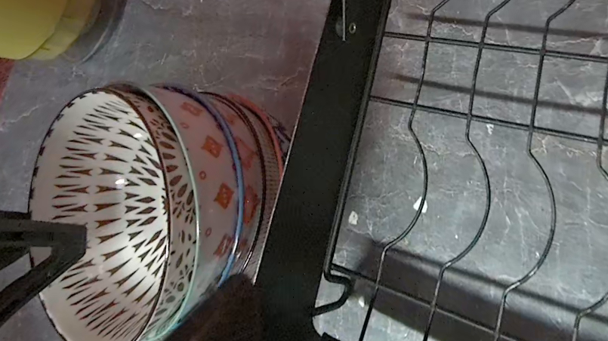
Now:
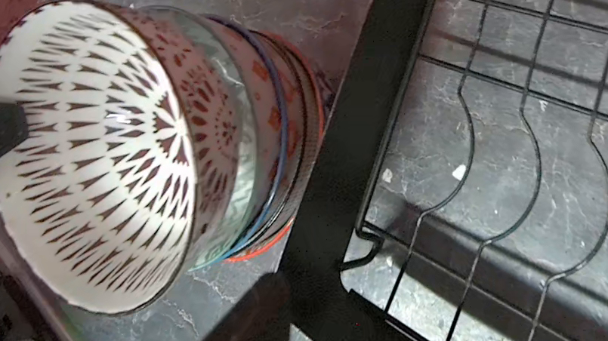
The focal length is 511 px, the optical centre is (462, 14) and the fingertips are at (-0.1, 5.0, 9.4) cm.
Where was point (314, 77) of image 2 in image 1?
[273, 131]
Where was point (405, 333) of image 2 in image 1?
out of view
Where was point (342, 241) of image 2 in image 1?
[312, 287]
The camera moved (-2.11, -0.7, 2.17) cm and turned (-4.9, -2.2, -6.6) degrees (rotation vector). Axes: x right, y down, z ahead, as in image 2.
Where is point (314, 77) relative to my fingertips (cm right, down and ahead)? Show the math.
In image 1: (273, 131)
Lens distortion: small
Corrected for the turn = (273, 131) rotated by (4.9, 2.2, 6.6) degrees = (288, 64)
Disparity in x = 288 - 314 = -26 px
Pixels from centre = 288 - 462 = -174 px
Depth = (focal length * move right - pixels from centre * move ahead) / disparity = (511 * (-2.11) - (-174) * 2.17) / (-26) = (-1078.21 - (-377.58)) / (-26) = -700.63 / (-26) = 26.9 cm
Right of the camera ~ -7.8 cm
Down from the camera ~ 3.1 cm
Offset = (right, down, depth) - fingertips = (-7.8, 3.1, 26.9) - (-0.1, 5.0, 9.4) = (-7.7, -1.9, 17.5) cm
Between the fingers? no
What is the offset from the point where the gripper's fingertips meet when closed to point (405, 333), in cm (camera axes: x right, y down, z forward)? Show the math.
In image 1: out of view, so can't triangulate
Estimated depth ~ 25.3 cm
Right of the camera ~ -2.8 cm
Down from the camera ~ 14.9 cm
Offset = (right, down, depth) - fingertips = (-2.8, 14.9, 25.3) - (-0.1, 5.0, 9.4) = (-2.7, 9.9, 15.9) cm
Between the fingers? no
